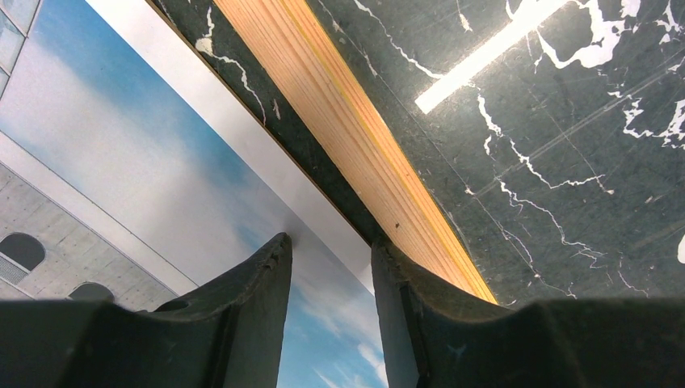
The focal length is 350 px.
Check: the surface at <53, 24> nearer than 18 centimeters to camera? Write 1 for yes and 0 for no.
1
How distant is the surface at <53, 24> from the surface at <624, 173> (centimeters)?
approx 21.5 centimeters
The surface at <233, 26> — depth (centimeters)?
It's roughly 11.5 centimeters from the lens.
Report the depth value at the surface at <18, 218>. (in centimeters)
Around 14.4 centimeters.
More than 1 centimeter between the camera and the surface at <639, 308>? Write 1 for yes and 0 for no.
1
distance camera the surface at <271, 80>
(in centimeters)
I'd say 12.3 centimeters.
